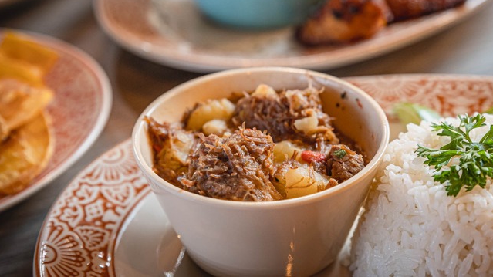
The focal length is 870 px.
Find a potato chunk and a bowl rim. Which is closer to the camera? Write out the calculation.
Potato chunk: pixel (210, 113), depth ≈ 39.2 cm
Bowl rim: pixel (263, 205), depth ≈ 33.0 cm
Compare the depths: 33.0 < 39.2
Answer: bowl rim
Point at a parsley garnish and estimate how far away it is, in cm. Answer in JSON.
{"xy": [476, 153], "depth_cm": 33.7}
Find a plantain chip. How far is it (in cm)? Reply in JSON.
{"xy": [26, 52], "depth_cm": 54.5}
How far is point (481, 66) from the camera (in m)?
0.545
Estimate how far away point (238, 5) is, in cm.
60.8
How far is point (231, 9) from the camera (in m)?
0.614
